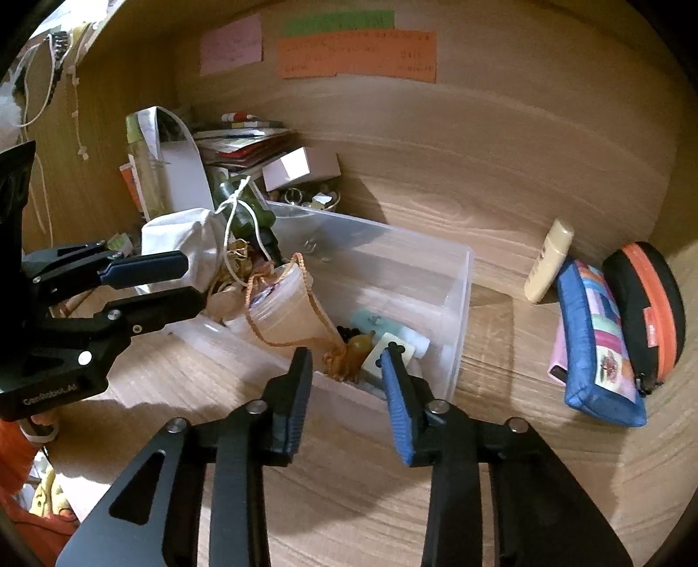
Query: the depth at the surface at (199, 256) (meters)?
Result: around 0.163 meters
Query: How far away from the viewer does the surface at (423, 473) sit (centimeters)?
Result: around 14.9 centimeters
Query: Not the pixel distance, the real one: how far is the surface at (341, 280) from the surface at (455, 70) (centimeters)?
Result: around 26.7 centimeters
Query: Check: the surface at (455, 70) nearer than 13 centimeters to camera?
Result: no
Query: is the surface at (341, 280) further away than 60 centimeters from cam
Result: no
